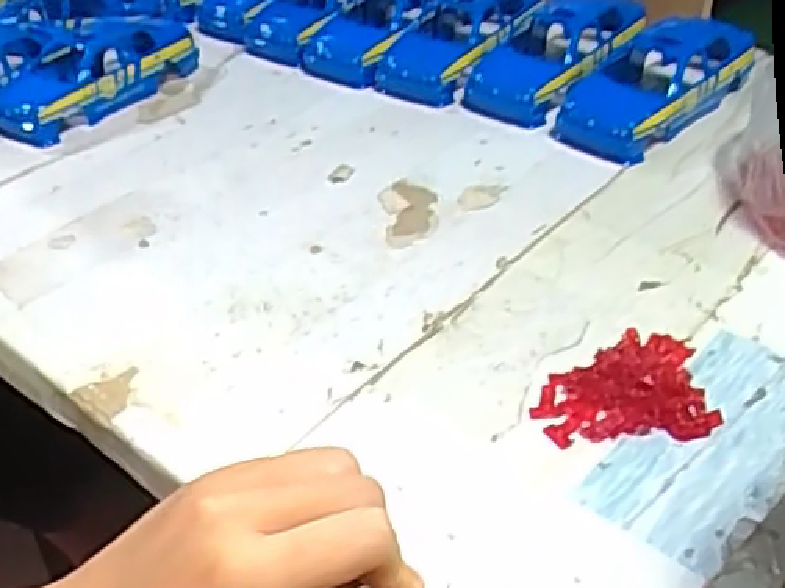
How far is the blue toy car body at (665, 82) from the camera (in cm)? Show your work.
Opposite edges: (574, 148), (735, 27)
Actual span ≈ 10.6 cm
Span in pixels = √((735 − 574)² + (148 − 27)²) = 201 px
Focal length ≈ 920 px
Depth = focal length × actual span / span in pixels = 920 × 10.6 / 201 = 48.5 cm
